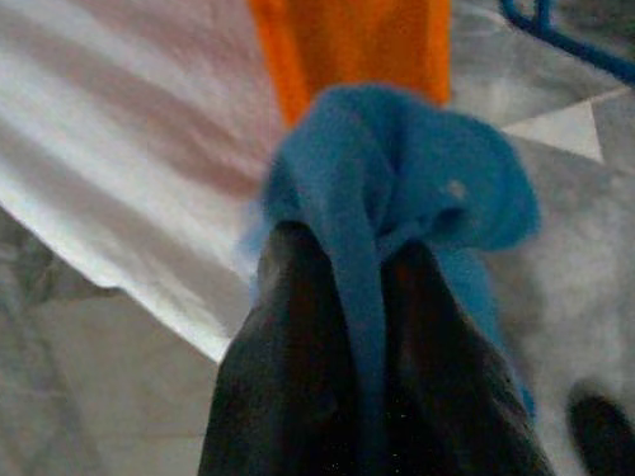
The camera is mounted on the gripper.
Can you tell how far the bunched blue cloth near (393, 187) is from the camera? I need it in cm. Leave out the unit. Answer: 8.3
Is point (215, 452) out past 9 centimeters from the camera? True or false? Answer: False
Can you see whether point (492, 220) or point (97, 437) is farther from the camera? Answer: point (97, 437)
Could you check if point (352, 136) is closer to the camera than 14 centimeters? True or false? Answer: True
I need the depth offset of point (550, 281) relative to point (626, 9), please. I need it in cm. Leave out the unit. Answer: -13.4
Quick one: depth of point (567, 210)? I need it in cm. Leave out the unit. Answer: 71.7
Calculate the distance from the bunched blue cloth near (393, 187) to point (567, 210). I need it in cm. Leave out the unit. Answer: 71.8
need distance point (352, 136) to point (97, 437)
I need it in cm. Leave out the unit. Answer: 86.9
